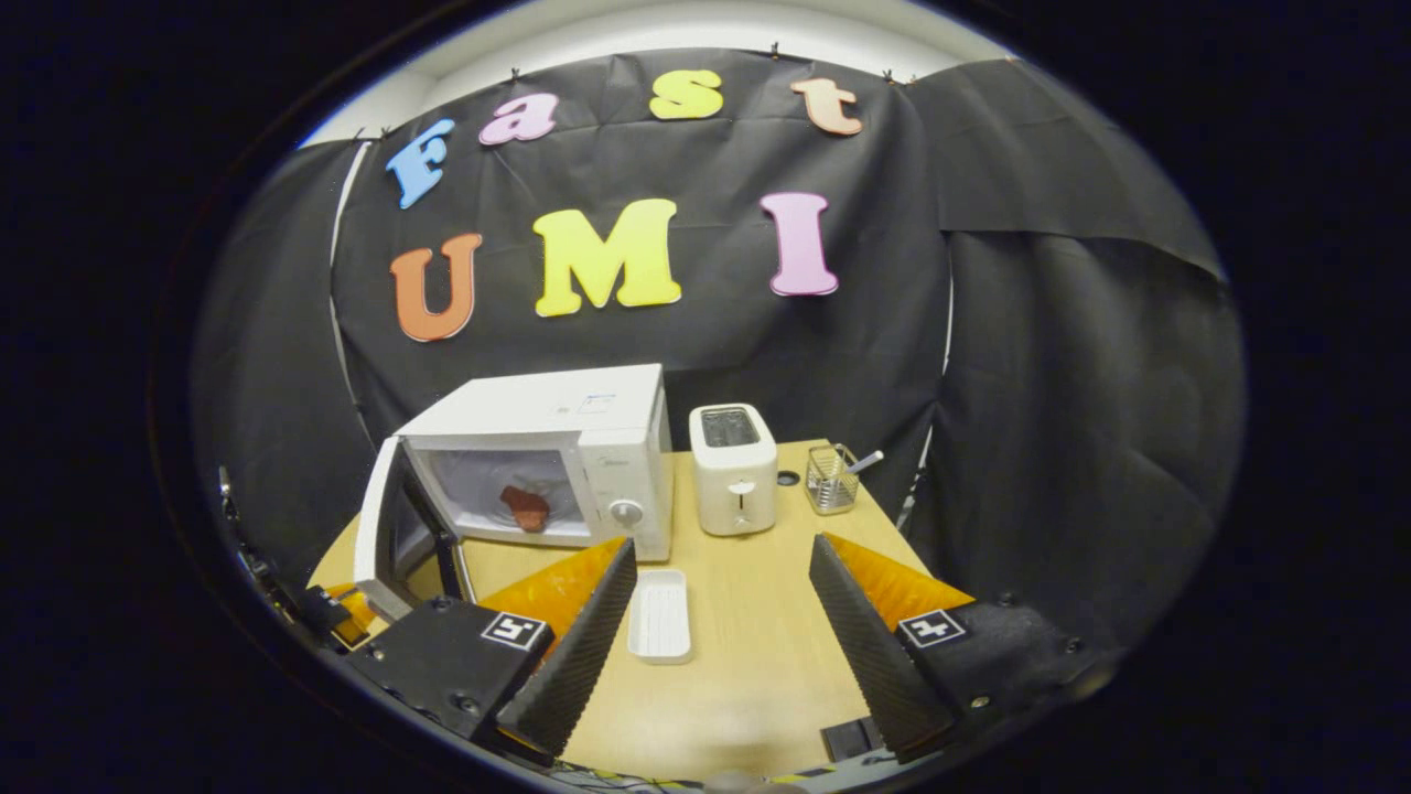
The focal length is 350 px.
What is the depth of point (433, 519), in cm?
43.4
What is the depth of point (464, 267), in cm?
67.4
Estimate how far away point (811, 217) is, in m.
0.727
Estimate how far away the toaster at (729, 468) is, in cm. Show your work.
True span ≈ 12.0 cm
Opposite edges: (695, 473), (776, 463)
Apparent span = √((776 − 695)² + (473 − 463)²) = 82 px
Distance = focal length × true span / apparent span = 350 × 12.0 / 82 = 51.2 cm
